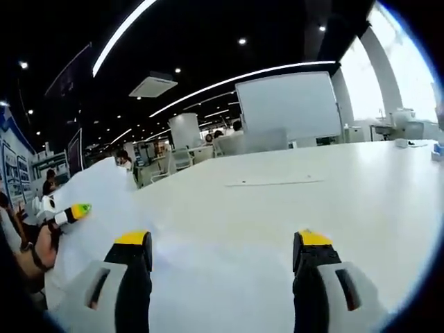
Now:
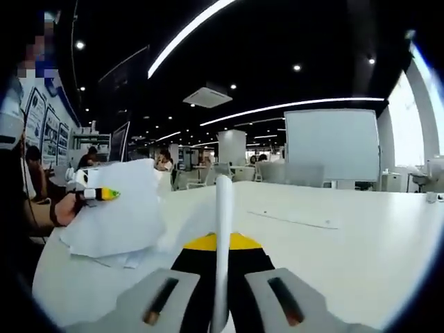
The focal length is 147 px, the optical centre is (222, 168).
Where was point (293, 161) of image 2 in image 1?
[251, 130]
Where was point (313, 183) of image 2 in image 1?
[275, 147]
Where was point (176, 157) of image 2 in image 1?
[133, 155]
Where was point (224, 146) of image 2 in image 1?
[177, 131]
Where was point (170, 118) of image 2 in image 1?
[119, 117]
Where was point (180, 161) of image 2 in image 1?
[137, 159]
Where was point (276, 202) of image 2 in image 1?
[249, 171]
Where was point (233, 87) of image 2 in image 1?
[178, 70]
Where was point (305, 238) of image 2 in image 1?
[295, 195]
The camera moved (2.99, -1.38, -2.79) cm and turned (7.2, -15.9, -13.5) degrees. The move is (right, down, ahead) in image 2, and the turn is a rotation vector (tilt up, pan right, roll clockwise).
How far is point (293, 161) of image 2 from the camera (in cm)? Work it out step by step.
Same point in image 1: (251, 130)
Lens distortion: too large to triangulate
Depth ≈ 113.7 cm
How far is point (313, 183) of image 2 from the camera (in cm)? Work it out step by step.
Same point in image 1: (275, 147)
Lens distortion: too large to triangulate
Depth ≈ 87.4 cm
